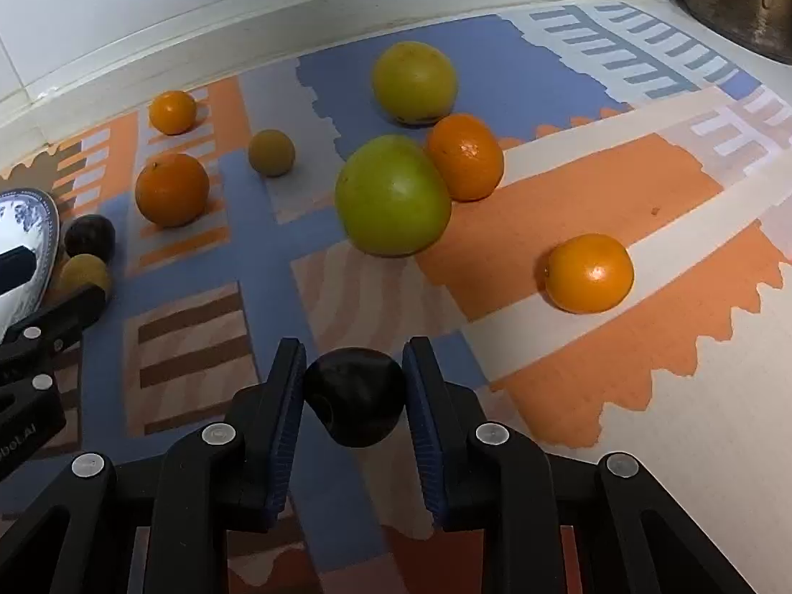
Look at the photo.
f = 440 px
Horizontally in the image, the green fruit at (392, 202) is, relative to the plate at (17, 218), to the right.
the plate at (17, 218) is the destination; in depth from the camera, the green fruit at (392, 202) goes farther
